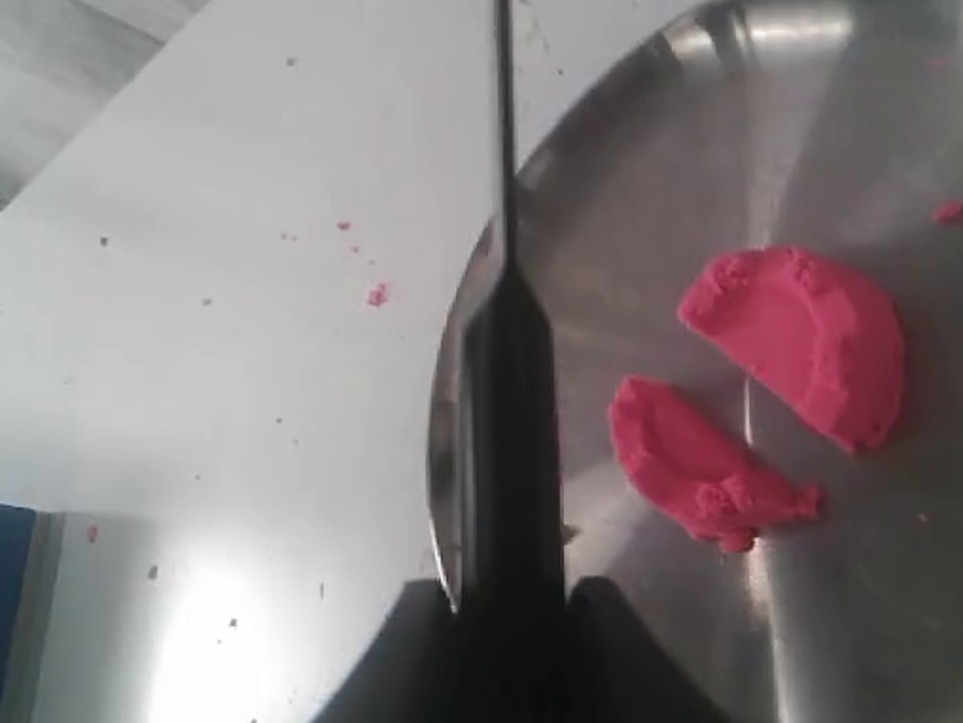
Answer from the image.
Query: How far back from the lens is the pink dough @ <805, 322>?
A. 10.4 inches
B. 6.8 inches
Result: A
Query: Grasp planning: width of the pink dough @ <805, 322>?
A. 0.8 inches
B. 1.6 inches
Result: B
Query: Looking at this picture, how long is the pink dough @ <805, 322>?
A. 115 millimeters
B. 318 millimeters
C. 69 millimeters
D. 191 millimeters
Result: C
